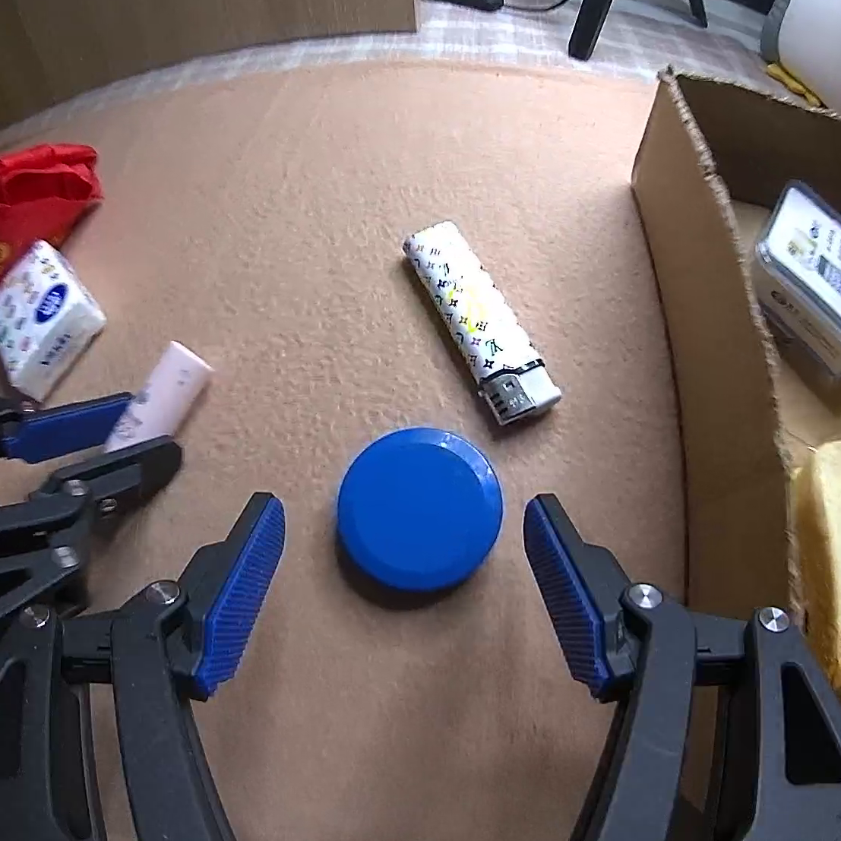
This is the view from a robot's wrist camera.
Operator: Tell me how far into the scene the lighter sits, measured from the camera. No need to be exact.
Robot: Roughly 158 millimetres.
Operator: Camera distance of the box? No need to be exact.
Robot: Roughly 129 millimetres.
Operator: Would the blue lid go between two walls 100 millimetres apart? Write 1 for yes and 0 for no.
Robot: 1
